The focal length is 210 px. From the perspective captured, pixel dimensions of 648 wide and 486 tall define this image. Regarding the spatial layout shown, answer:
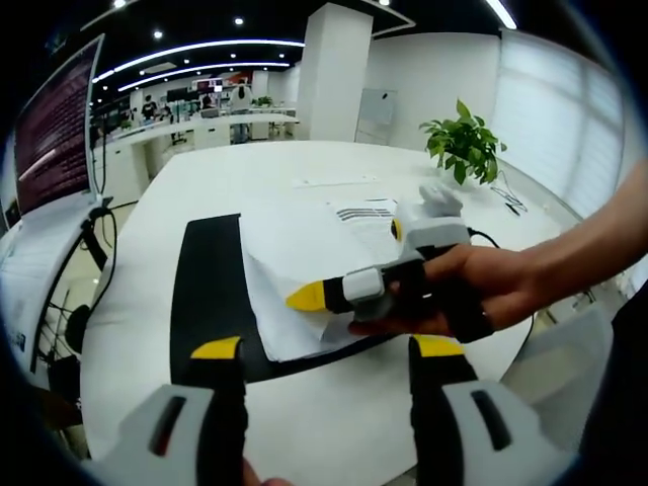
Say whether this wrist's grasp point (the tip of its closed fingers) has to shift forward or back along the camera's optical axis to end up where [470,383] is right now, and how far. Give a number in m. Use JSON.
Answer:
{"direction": "back", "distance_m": 0.065}

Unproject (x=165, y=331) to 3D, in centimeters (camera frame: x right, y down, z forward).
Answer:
(-19.4, 10.7, 18.7)

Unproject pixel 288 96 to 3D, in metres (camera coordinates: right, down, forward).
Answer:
(-1.284, -4.927, 5.903)

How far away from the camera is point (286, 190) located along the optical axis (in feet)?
1.679

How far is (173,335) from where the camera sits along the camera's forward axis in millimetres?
187

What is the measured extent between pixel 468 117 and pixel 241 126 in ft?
14.589

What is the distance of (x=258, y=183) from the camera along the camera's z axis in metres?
0.534

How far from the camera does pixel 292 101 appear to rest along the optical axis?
559.7 centimetres

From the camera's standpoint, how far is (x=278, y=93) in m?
6.140

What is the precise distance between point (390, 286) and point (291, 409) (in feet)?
0.487

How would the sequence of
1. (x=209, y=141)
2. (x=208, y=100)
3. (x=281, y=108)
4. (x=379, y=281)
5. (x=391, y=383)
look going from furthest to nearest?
(x=281, y=108)
(x=208, y=100)
(x=209, y=141)
(x=391, y=383)
(x=379, y=281)

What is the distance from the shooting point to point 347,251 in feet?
1.103

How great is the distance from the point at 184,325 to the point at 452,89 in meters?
3.150

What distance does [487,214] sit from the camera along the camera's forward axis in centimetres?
60.7

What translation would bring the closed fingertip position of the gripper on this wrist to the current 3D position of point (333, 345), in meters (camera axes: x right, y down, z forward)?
(0.004, 0.051, 0.093)

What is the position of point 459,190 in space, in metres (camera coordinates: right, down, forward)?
(0.557, -0.218, 0.752)

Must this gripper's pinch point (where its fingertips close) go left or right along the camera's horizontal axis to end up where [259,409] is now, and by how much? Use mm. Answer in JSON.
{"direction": "left", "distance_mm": 66}

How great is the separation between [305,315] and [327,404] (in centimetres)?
9.6

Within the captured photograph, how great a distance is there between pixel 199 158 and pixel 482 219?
1070 mm

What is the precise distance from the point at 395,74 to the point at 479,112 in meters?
1.544

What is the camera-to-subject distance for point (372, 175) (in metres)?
0.685

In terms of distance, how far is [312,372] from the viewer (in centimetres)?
18.9

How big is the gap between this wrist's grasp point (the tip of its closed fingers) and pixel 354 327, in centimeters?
8.5

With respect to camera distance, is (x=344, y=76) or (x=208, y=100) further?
(x=208, y=100)

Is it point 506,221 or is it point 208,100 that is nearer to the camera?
point 506,221

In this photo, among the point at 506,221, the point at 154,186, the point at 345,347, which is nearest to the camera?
the point at 345,347

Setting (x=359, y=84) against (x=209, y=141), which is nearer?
(x=209, y=141)
